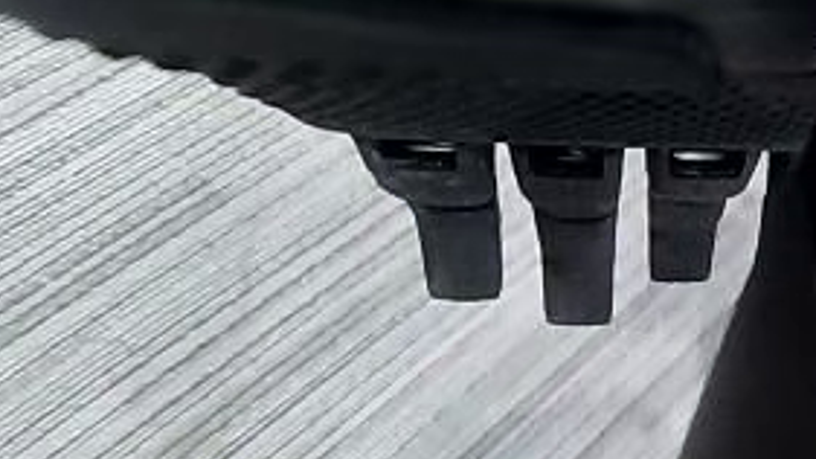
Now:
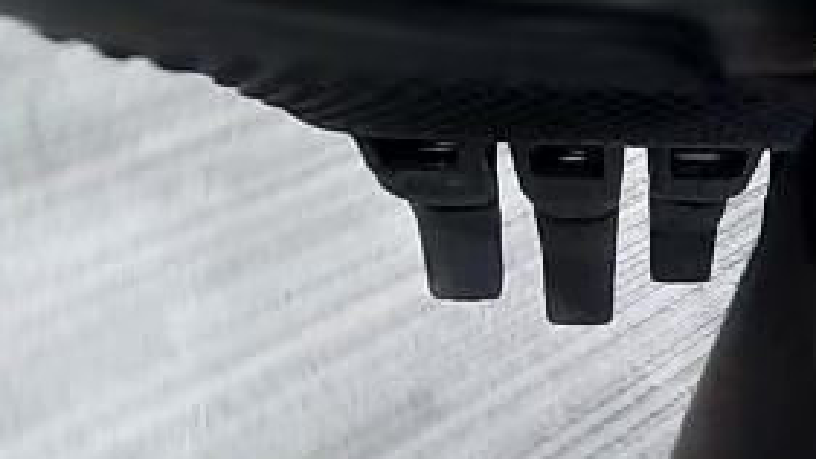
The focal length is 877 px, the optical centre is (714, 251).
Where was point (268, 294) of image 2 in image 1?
[38, 121]
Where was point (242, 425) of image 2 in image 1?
[33, 253]
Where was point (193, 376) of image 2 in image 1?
out of view
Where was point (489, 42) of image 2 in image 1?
on the gripper
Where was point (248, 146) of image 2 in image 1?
out of view
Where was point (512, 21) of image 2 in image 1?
on the gripper
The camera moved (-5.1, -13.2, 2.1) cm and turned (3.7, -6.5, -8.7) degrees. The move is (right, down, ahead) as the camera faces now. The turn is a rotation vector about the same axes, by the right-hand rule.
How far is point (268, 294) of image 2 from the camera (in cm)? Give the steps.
In image 1: (38, 121)
Lens distortion: small
Corrected for the turn = (38, 121) rotated by (-3.7, 6.5, 8.7) degrees = (210, 101)
Shift in y = 101 − 294 = -193 px
Pixels from centre = 101 − 251 = -150 px
Depth = (focal length × move down − pixels from centre × move ahead) / shift = (877 × (-13.2) − (-150) × 2.1) / (-193) = (-11576.4 − (-315)) / (-193) = -11261.4 / (-193) = 58.3 cm
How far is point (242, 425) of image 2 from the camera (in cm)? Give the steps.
In image 1: (33, 253)
Lens distortion: small
Corrected for the turn = (33, 253) rotated by (-3.7, 6.5, 8.7) degrees = (183, 219)
Shift in y = 219 − 425 = -206 px
Pixels from centre = 219 − 251 = -32 px
Depth = (focal length × move down − pixels from centre × move ahead) / shift = (877 × (-13.2) − (-32) × 2.1) / (-206) = (-11576.4 − (-67.2)) / (-206) = -11509.2 / (-206) = 55.9 cm
